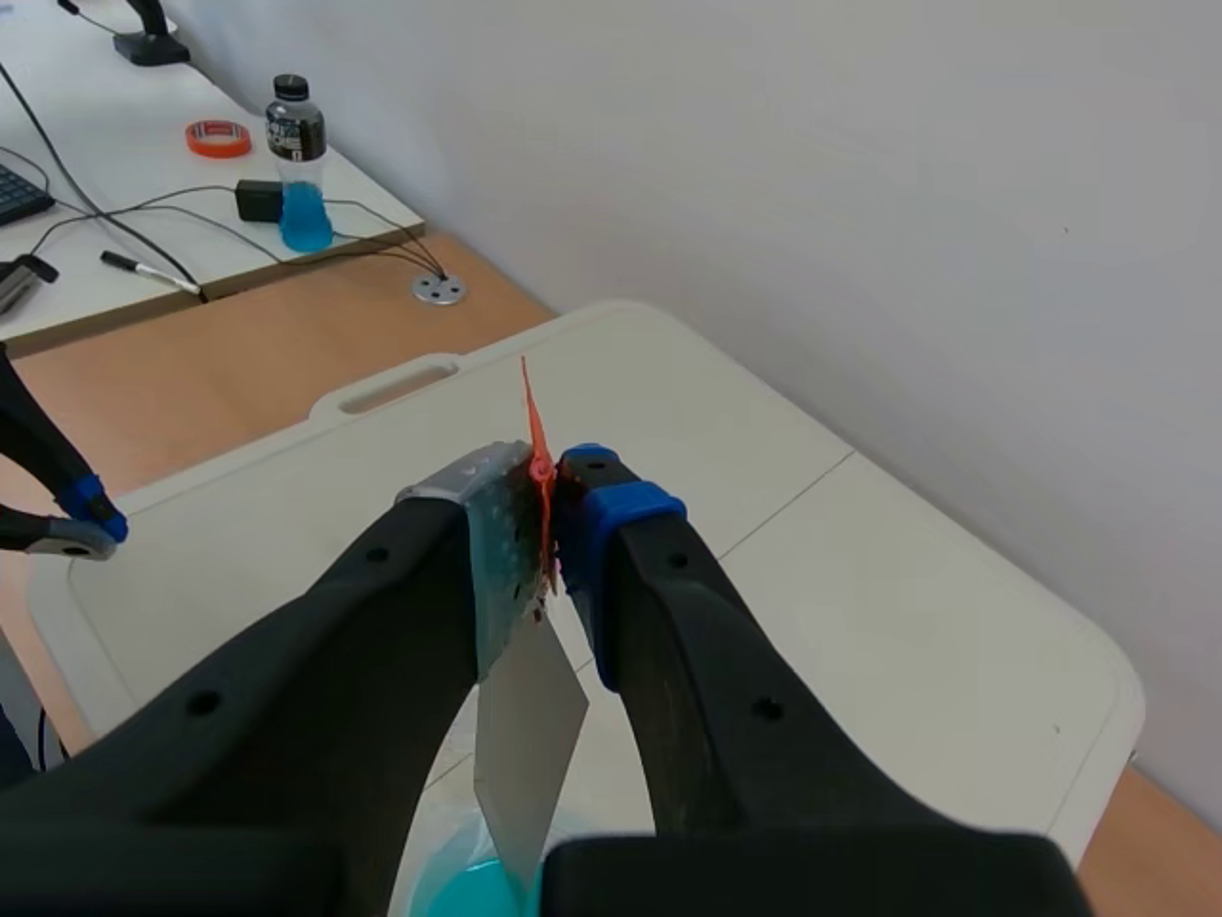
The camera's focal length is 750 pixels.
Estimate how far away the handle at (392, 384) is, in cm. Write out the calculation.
Real span ≈ 13.1 cm
Endpoints: (310, 417), (461, 357)
Apparent span = √((461 - 310)² + (417 - 357)²) = 162 px
Distance from the camera = focal length · real span / apparent span = 750 · 13.1 / 162 = 60.6 cm
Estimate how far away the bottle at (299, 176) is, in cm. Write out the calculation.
Real span ≈ 22.7 cm
Endpoints: (292, 74), (305, 251)
Apparent span = √((305 - 292)² + (251 - 74)²) = 177 px
Distance from the camera = focal length · real span / apparent span = 750 · 22.7 / 177 = 96.2 cm
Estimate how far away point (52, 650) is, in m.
0.395
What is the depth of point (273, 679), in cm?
6.7
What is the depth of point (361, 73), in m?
1.124
